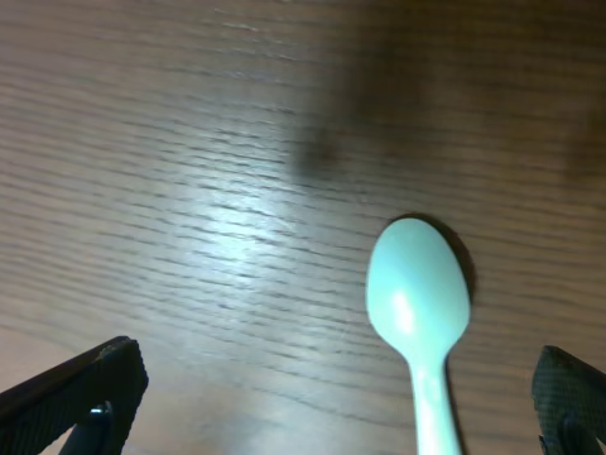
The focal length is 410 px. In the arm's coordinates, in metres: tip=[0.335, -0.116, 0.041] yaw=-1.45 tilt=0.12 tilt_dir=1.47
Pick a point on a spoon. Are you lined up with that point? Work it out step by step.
Spoon: pixel (418, 301)
Spot straight below the gripper: (351, 264)
Error right in the image: about 0.023 m
Error up in the image: about -0.006 m
Image right, in the arm's axes = (cos(yaw), sin(yaw)) = (cos(-1.45), sin(-1.45)) = (0.121, -0.993)
Image up, in the arm's axes = (-sin(yaw), cos(yaw)) = (0.993, 0.121)
Move = error right * image right + error up * image up = 0.023 * (0.121, -0.993) + (-0.006) * (0.993, 0.121) = (-0.003, -0.024) m
Target = tip + move = (0.335, -0.116) + (-0.003, -0.024) = (0.332, -0.140) m
Length of the move = sqrt((-0.003)^2 + (-0.024)^2) = 0.024 m
Lined up (within 0.02 m)? 0.024 >= 0.02, so no
